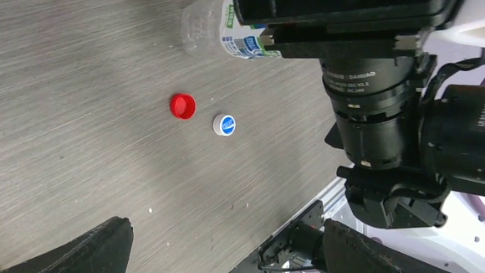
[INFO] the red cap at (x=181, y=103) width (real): 3 cm
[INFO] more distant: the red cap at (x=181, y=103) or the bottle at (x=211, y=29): The red cap
